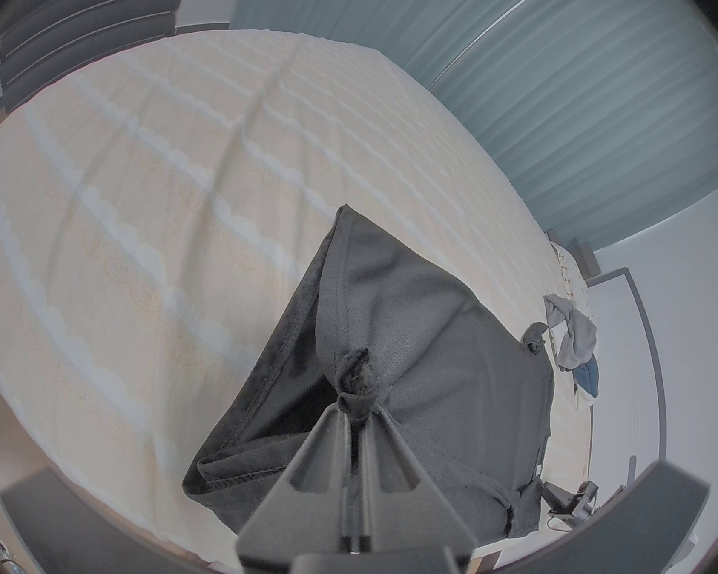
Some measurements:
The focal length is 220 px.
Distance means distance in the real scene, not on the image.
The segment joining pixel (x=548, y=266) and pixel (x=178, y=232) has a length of one hundred twenty-one centimetres.
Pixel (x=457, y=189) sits forty-three centimetres from the camera.
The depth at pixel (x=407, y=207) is twenty-nine centimetres.
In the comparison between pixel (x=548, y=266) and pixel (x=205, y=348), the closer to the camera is pixel (x=205, y=348).
